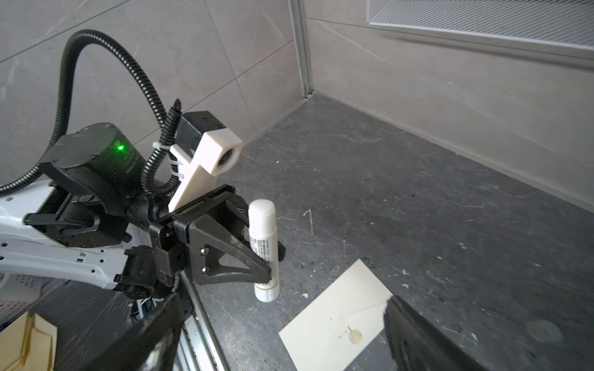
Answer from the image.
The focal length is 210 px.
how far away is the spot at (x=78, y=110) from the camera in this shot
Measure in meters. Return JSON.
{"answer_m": 0.502}
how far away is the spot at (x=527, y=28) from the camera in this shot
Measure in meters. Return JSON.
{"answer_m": 0.295}
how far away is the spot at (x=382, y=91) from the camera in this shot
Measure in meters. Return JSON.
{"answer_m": 0.640}
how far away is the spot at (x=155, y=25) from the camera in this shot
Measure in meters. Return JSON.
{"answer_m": 0.508}
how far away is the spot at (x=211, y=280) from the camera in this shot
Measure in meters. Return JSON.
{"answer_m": 0.200}
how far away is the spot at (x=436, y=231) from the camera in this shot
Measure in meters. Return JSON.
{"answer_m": 0.447}
